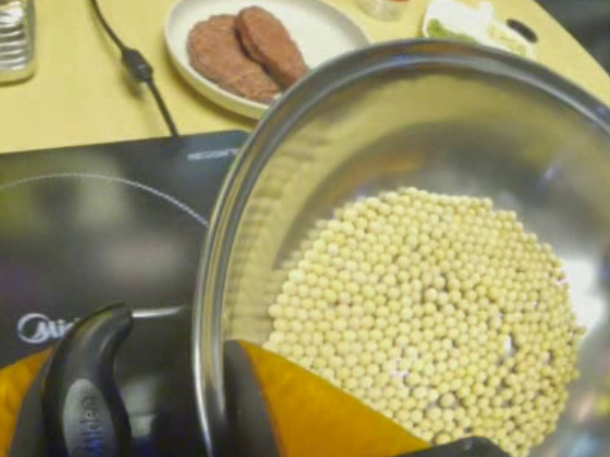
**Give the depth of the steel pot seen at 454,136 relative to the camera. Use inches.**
9.4 inches

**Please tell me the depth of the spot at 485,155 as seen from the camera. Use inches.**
9.8 inches

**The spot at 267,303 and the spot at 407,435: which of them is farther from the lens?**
the spot at 267,303

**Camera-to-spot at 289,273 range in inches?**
7.7 inches

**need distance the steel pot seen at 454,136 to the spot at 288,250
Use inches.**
4.4 inches

